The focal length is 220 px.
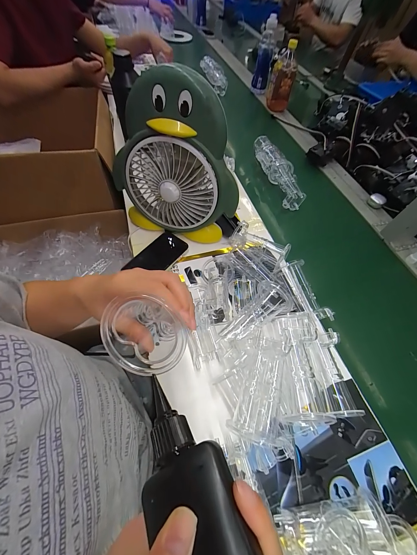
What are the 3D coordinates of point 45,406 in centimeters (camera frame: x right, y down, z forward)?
(-15.3, 12.1, 20.6)

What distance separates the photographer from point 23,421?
0.622 ft

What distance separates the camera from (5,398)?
0.621 ft

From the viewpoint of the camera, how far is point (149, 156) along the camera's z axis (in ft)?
1.324

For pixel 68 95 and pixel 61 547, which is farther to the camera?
pixel 68 95

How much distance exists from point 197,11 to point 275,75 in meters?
1.309

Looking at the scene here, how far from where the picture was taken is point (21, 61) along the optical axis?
2.401 feet

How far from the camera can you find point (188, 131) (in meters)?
0.347

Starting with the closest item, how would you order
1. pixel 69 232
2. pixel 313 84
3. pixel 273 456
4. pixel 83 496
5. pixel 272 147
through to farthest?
1. pixel 83 496
2. pixel 273 456
3. pixel 272 147
4. pixel 69 232
5. pixel 313 84

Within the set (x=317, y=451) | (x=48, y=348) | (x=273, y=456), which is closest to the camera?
(x=48, y=348)

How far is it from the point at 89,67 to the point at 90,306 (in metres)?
0.956

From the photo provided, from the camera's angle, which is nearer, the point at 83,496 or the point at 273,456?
the point at 83,496

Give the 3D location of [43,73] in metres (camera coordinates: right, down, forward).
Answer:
(-0.575, -0.712, 0.767)

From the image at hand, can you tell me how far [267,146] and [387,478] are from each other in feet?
2.600

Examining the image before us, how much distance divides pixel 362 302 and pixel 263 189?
107.2 centimetres

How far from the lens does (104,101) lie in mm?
824

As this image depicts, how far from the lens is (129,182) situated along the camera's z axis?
1.457 feet

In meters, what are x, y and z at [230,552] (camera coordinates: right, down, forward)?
(0.010, 0.126, 0.101)

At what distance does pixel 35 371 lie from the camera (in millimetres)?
217

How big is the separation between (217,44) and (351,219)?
4.675 feet

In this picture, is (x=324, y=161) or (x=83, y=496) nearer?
(x=83, y=496)

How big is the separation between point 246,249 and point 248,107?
0.934 meters

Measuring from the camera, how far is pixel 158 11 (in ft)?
4.226
